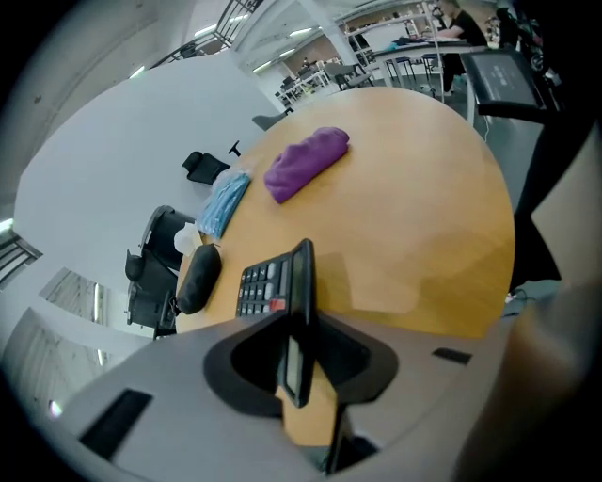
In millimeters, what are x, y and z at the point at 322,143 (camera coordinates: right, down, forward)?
(35, -145, 186)

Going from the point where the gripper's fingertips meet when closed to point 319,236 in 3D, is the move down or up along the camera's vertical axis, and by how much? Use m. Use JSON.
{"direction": "up", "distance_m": 0.058}

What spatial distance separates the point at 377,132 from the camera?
0.572 ft

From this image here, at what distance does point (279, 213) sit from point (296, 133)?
0.975 feet

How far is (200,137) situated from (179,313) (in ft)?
7.520

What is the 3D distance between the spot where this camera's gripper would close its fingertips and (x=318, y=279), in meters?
0.034

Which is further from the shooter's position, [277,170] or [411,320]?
[277,170]

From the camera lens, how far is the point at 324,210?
17.0cm

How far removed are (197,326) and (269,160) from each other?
464 millimetres

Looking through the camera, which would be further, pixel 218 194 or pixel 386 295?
pixel 218 194

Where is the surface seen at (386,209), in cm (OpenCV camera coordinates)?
(8.5, -3.1, 12.4)

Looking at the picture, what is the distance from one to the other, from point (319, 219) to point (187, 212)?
2210 millimetres

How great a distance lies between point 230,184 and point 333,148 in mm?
294

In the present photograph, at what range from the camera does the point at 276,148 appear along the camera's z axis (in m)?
0.386

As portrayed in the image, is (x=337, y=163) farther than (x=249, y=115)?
No

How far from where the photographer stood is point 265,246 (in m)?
0.211

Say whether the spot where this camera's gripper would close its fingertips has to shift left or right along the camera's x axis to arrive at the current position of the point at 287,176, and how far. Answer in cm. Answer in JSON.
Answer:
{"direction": "left", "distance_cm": 2.6}

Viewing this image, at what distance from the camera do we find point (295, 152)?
7.65 inches

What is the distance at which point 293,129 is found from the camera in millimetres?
387

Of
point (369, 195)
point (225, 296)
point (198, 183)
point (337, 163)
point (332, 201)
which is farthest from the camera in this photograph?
point (198, 183)

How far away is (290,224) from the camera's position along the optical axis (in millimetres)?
198

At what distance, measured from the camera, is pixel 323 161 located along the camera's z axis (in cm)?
19.5

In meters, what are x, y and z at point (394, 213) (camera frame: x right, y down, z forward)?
(0.090, -0.026, 0.118)

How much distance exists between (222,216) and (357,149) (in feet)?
1.078

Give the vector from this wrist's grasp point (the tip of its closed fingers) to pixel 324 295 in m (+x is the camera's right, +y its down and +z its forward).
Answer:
(0.016, -0.002, 0.018)

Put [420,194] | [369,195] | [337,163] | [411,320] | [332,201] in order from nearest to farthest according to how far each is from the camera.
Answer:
1. [411,320]
2. [420,194]
3. [369,195]
4. [332,201]
5. [337,163]

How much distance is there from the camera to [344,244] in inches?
5.39
